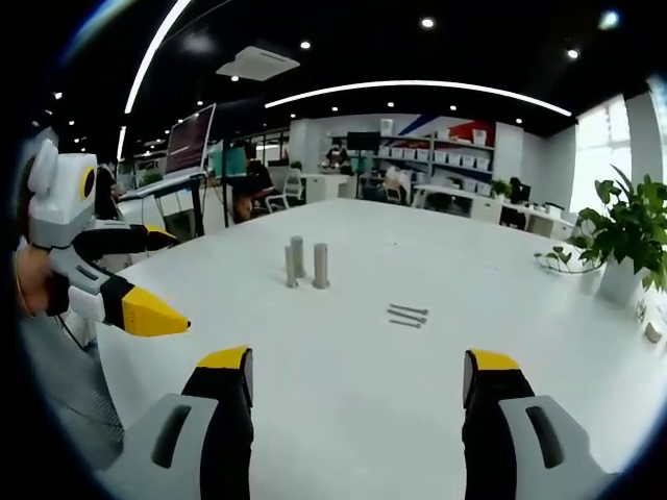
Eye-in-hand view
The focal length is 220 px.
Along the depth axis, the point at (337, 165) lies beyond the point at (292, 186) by 0.88 m.
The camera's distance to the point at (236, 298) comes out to 0.28 m.
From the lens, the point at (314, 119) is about 5.23 m away.
